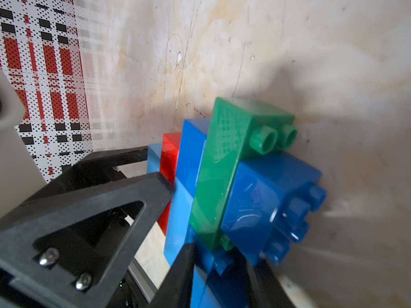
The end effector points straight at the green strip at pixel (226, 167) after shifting 0.1 inches to the right and 2.0 inches up.
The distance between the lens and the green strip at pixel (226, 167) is 2.8 inches.
